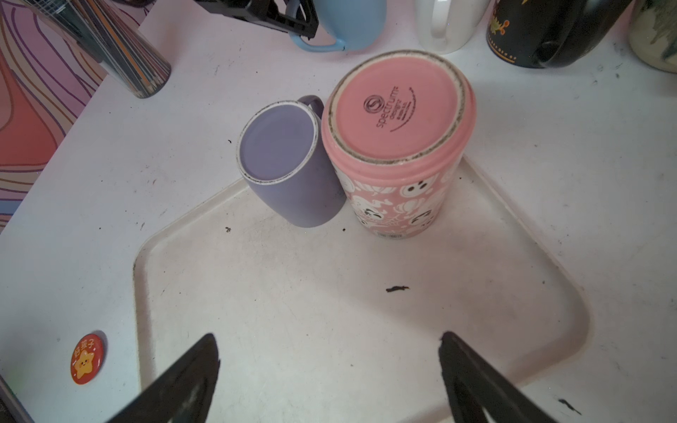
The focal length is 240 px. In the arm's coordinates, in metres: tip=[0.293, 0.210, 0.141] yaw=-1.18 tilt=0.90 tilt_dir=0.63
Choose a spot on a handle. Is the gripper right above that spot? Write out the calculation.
Handle: at (342, 47)
Where the gripper would land: (363, 329)
Offset right in the picture ≈ 0.000 m
Offset up in the picture ≈ 0.284 m
Picture right, in the arm's axes = (cos(yaw), sin(yaw)) = (cos(-1.18), sin(-1.18)) = (0.381, -0.925)
Picture up, in the arm's axes = (-sin(yaw), cos(yaw)) = (0.925, 0.381)
Move = offset right × picture right + offset up × picture up = 0.000 × (0.381, -0.925) + 0.284 × (0.925, 0.381) = (0.263, 0.108) m
Goal = tip + move = (0.293, 0.210) + (0.263, 0.108) = (0.556, 0.318) m
Length of the move = √(0.263² + 0.108²) = 0.284 m
Lined up (within 0.02 m)? 0.284 ≥ 0.02, so no
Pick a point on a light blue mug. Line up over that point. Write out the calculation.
Light blue mug: at (353, 19)
Where the gripper would land: (363, 329)
Offset right in the picture ≈ 0.018 m (measured parallel to the ground, though from here the point appears left of the landing spot)
Offset up in the picture ≈ 0.278 m
Picture right, in the arm's axes = (cos(yaw), sin(yaw)) = (cos(-1.18), sin(-1.18)) = (0.381, -0.925)
Picture up, in the arm's axes = (-sin(yaw), cos(yaw)) = (0.925, 0.381)
Move = offset right × picture right + offset up × picture up = 0.018 × (0.381, -0.925) + 0.278 × (0.925, 0.381) = (0.264, 0.089) m
Goal = tip + move = (0.293, 0.210) + (0.264, 0.089) = (0.557, 0.299) m
Length of the move = √(0.264² + 0.089²) = 0.279 m
Already lined up (within 0.02 m)? 0.279 ≥ 0.02, so no
